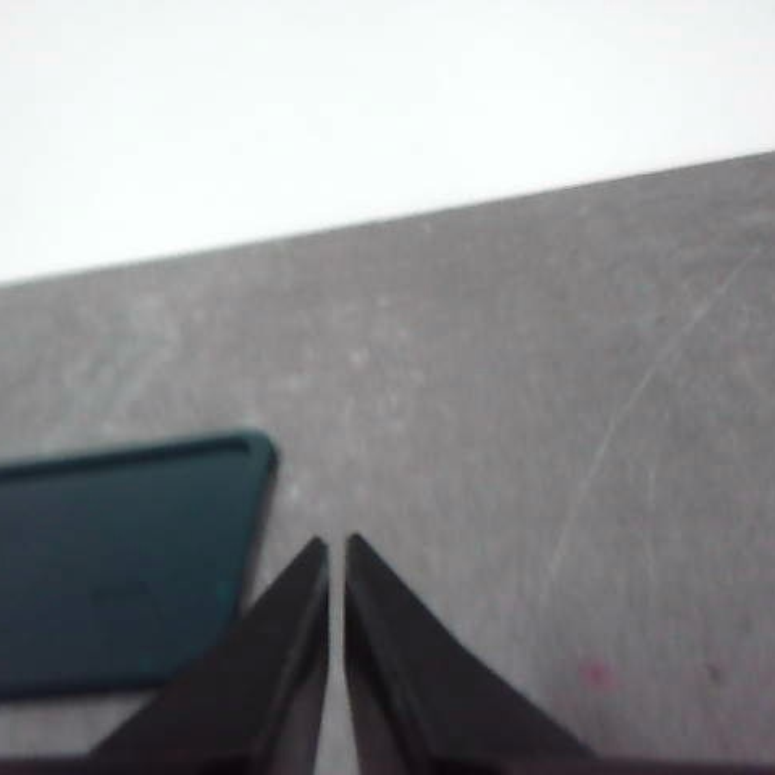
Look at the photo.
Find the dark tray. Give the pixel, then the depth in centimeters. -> (28,565), 35.5 centimeters
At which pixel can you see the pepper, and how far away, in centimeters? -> I can't find the pepper in this picture.
